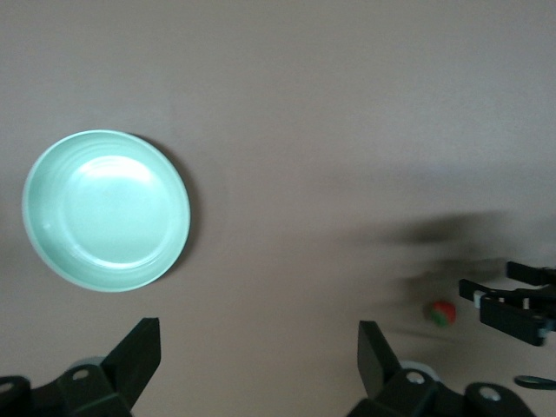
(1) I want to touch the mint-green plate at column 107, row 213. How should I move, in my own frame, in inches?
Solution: left by 8.3; up by 1.5; forward by 10.4
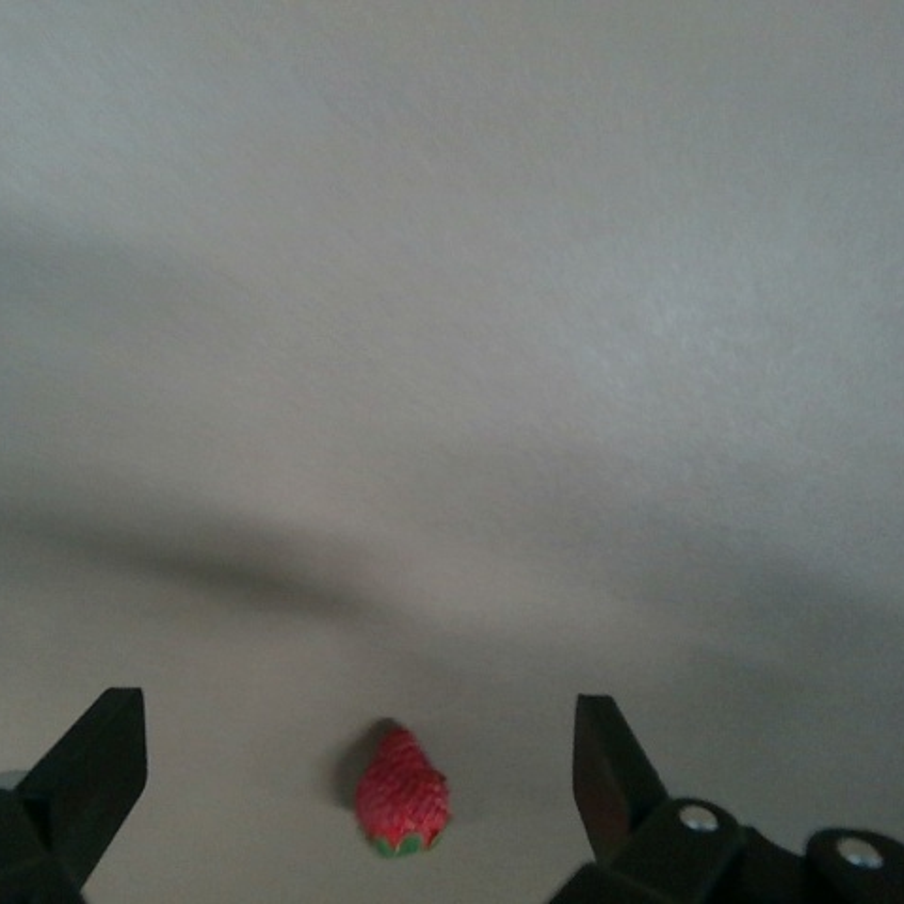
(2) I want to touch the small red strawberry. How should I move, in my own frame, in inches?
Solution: right by 0.4; down by 2.2; forward by 2.6
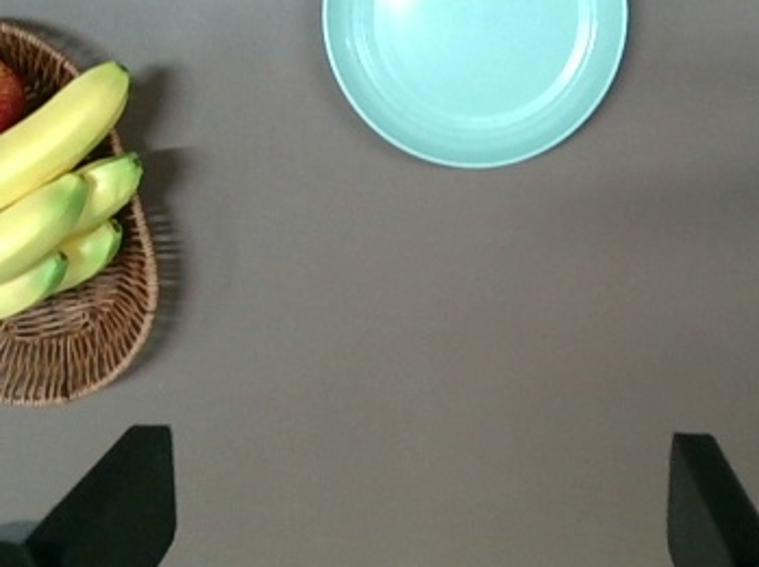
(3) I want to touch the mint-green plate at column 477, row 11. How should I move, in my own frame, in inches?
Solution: right by 0.4; up by 5.1; forward by 16.4
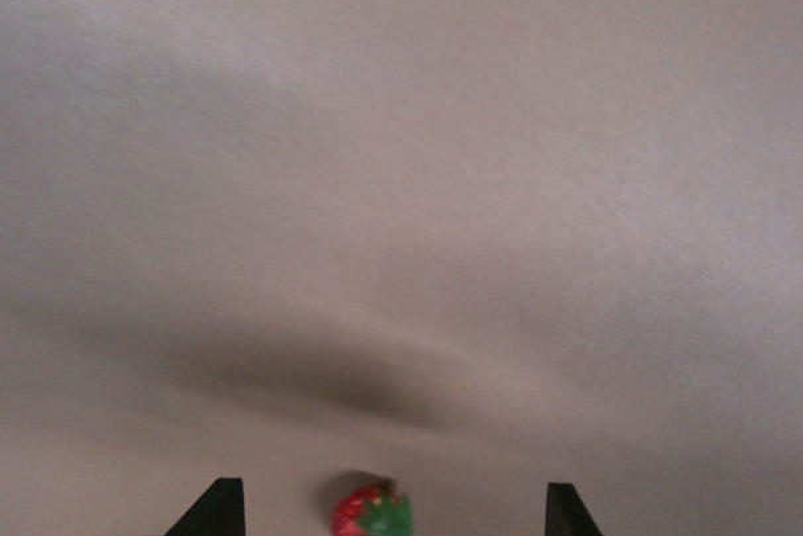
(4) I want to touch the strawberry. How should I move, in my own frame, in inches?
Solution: left by 0.5; down by 0.9; forward by 1.5
